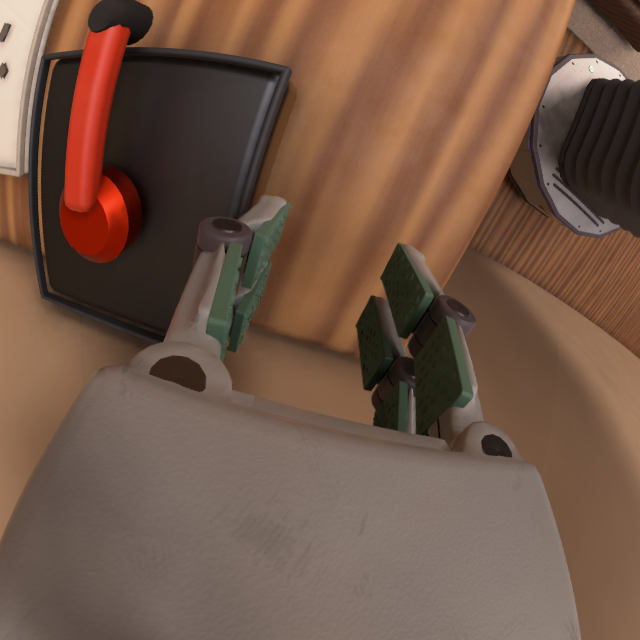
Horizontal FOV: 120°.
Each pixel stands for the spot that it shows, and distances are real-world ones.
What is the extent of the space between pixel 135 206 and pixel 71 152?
4.5 cm

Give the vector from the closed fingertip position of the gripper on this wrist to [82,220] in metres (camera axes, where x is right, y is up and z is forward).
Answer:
(-0.120, 0.035, -0.014)

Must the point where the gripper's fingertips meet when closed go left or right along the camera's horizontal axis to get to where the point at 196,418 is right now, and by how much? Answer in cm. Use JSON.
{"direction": "left", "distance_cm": 1.7}

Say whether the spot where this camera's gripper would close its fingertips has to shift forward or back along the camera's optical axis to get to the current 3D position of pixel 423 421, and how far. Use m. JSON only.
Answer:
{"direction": "back", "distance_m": 0.057}

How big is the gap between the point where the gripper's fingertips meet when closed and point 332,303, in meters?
0.106

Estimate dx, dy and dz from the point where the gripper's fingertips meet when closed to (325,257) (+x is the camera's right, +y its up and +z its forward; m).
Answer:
(0.002, 0.030, 0.084)

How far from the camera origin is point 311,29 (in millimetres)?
123

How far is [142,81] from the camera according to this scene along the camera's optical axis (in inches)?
4.02

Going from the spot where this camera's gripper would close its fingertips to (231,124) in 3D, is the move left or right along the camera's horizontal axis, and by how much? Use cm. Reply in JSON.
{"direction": "left", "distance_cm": 4.4}

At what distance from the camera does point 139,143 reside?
0.122 meters

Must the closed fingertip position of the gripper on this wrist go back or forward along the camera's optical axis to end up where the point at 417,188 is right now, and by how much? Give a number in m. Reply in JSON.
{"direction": "forward", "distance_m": 0.051}

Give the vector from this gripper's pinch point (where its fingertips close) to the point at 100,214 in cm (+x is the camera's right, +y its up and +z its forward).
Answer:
(-10.6, 3.6, -1.6)

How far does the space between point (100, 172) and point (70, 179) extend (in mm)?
15

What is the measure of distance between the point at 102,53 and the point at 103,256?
0.329ft

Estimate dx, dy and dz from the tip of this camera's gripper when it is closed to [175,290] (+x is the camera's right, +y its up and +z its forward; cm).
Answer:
(-9.1, 0.4, 4.5)

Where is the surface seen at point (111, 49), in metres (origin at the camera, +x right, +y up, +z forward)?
(-0.082, 0.107, 0.066)

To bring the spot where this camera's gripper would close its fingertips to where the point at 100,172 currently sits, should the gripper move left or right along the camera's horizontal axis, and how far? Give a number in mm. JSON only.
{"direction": "left", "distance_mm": 103}

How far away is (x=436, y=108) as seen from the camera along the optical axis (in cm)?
14.8

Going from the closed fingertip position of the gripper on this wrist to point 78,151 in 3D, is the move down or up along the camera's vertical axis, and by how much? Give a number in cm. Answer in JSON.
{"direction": "up", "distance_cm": 5.8}

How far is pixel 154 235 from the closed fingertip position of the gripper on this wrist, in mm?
106
